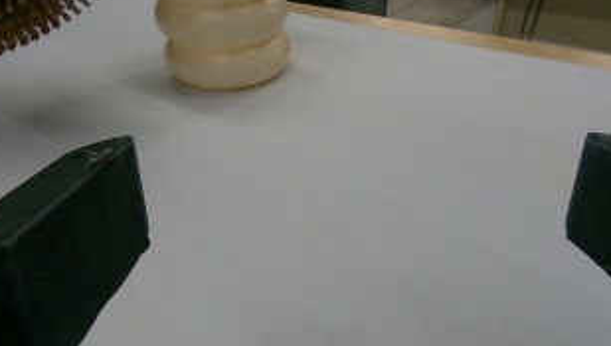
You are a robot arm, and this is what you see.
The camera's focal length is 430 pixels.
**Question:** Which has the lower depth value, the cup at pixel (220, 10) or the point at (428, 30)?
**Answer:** cup at pixel (220, 10)

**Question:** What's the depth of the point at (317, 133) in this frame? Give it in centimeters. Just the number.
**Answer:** 29

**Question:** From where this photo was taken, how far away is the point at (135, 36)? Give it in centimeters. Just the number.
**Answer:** 45

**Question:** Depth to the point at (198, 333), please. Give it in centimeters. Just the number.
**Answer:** 17

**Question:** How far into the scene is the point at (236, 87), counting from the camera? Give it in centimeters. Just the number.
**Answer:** 34

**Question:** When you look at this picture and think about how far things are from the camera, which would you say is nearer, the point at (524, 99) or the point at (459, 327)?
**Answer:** point at (459, 327)

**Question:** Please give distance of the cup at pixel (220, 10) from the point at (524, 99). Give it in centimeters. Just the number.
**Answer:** 23

